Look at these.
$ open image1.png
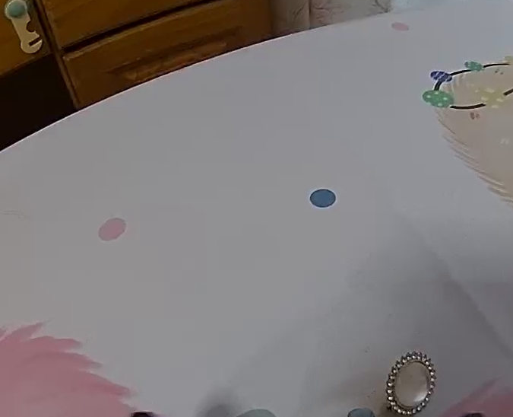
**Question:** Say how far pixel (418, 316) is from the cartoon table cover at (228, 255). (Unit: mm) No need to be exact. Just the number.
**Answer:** 74

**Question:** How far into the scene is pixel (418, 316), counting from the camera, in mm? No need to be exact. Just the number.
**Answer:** 151

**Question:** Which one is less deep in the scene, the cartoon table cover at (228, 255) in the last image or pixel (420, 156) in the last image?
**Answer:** cartoon table cover at (228, 255) in the last image

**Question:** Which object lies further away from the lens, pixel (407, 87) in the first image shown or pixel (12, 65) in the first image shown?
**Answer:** pixel (12, 65) in the first image shown

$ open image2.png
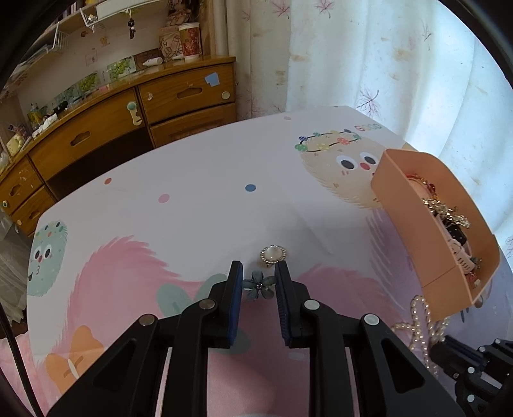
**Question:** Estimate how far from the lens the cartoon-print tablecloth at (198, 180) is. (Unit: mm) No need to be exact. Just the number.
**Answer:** 206

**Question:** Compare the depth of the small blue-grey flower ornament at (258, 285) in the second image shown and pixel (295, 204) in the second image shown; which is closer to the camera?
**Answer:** small blue-grey flower ornament at (258, 285) in the second image shown

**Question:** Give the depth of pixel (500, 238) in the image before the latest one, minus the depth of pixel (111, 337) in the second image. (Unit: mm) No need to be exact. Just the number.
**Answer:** 67

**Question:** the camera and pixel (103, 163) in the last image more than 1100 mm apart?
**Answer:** no

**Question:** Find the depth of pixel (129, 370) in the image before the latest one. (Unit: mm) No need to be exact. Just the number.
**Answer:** 151

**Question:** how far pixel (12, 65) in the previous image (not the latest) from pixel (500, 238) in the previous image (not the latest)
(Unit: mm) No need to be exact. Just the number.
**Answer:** 668

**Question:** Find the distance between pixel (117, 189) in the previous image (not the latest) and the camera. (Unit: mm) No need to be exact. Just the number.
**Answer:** 216

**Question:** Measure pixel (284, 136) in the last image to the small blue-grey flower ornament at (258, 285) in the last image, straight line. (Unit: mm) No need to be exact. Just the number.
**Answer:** 209

